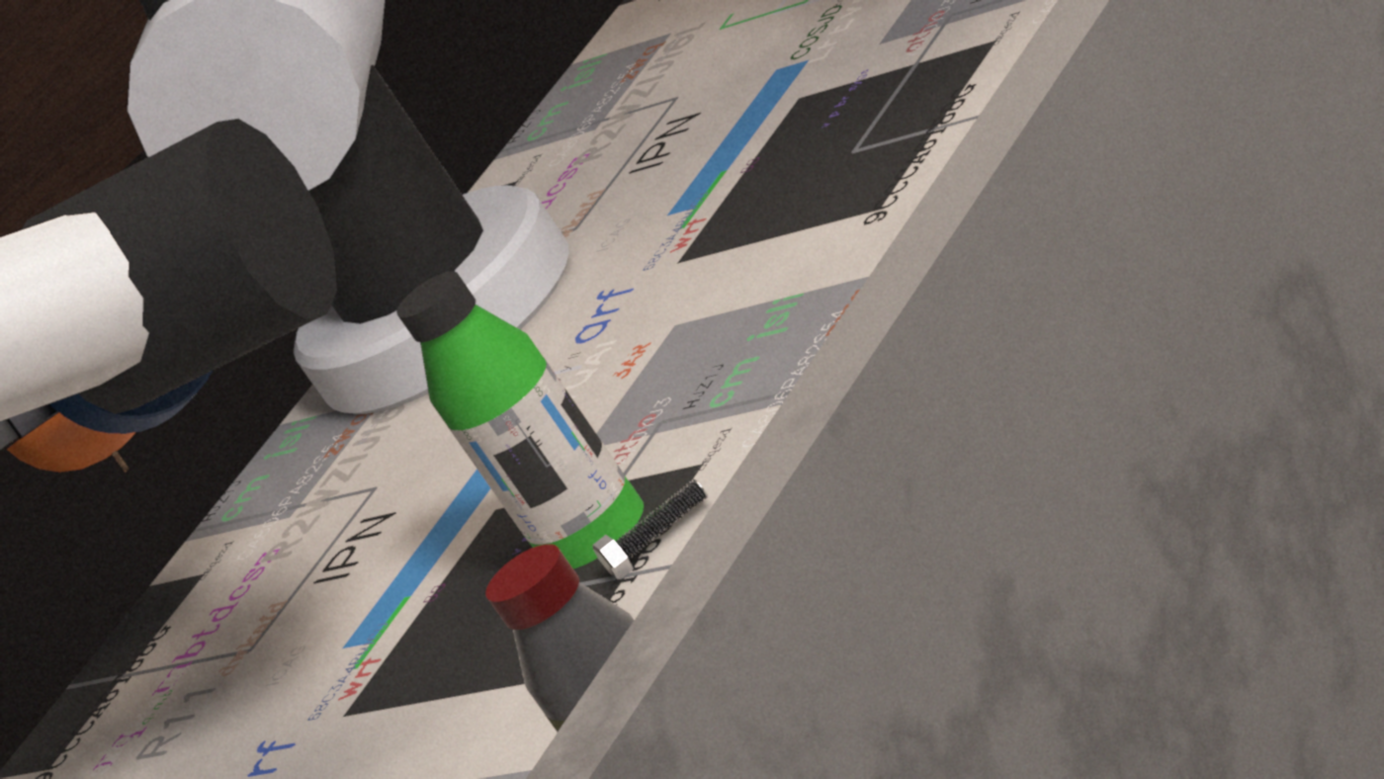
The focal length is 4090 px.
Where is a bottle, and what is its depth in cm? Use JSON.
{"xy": [518, 422], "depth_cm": 166.0}
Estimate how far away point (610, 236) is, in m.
1.980
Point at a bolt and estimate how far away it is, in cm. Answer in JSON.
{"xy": [647, 530], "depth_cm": 165.8}
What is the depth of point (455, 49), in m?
4.861
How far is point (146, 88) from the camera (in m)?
1.884
